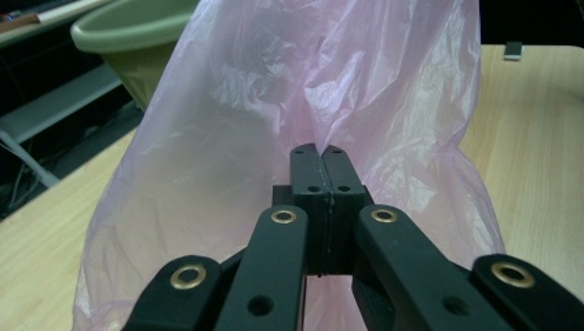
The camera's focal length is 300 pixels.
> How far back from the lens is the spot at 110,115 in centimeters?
It's about 210.4 centimeters away.
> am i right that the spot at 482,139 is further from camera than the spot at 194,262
Yes
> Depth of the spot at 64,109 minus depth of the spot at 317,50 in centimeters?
by 153.8 centimeters
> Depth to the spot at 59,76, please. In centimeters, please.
167.6 centimeters from the camera.
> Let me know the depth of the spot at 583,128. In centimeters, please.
About 31.7 centimeters from the camera.
